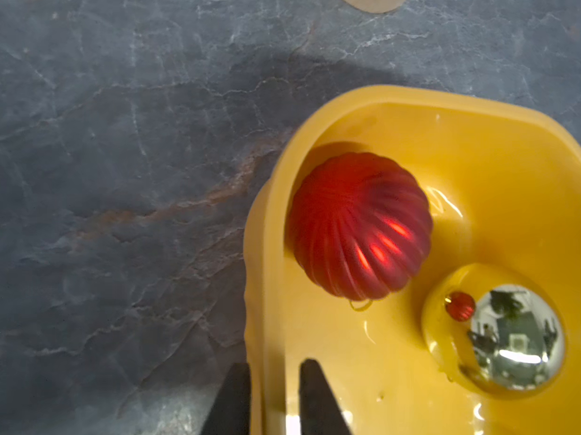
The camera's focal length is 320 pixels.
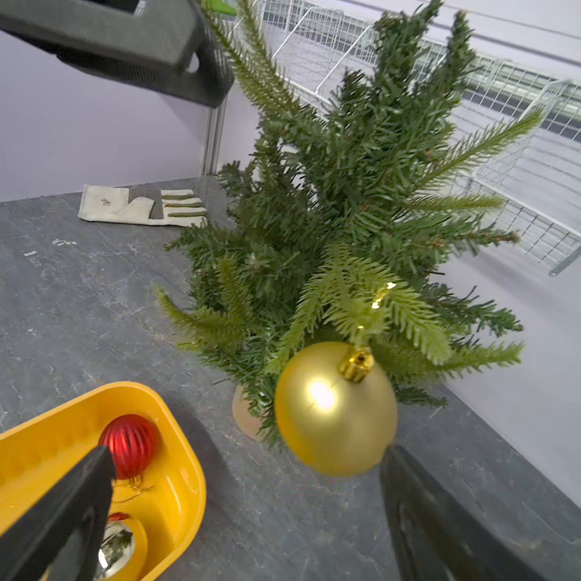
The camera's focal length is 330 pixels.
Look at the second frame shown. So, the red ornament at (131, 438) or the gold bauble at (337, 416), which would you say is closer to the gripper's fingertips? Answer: The gold bauble.
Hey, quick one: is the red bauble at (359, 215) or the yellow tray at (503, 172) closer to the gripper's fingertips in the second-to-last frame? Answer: The red bauble.
